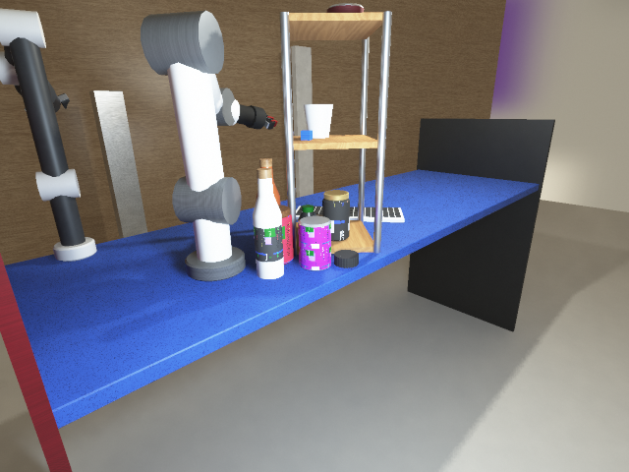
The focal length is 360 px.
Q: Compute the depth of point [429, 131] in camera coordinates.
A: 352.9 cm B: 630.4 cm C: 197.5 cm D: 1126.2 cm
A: C
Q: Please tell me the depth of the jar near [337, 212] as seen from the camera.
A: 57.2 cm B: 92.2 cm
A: B
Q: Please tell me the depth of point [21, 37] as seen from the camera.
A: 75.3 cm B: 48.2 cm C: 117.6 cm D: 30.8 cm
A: A
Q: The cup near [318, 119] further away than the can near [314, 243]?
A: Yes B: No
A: A
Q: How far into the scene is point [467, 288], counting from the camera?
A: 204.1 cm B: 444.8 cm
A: A
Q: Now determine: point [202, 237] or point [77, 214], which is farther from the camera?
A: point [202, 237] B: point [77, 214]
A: B
